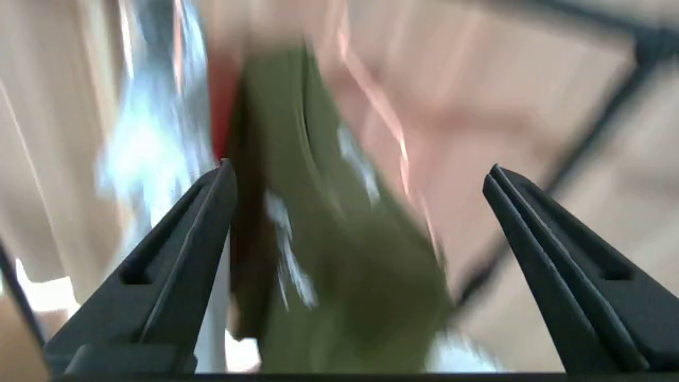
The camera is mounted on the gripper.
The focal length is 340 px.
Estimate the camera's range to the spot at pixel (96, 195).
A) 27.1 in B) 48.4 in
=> A
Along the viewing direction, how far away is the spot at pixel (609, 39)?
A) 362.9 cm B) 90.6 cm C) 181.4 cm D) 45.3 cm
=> D
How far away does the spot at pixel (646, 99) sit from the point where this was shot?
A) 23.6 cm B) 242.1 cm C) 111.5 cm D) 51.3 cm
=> D
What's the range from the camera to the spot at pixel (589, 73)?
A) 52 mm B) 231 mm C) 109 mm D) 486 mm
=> D
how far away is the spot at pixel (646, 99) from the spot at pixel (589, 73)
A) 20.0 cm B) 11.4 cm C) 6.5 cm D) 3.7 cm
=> B
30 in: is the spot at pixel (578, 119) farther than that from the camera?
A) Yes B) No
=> B
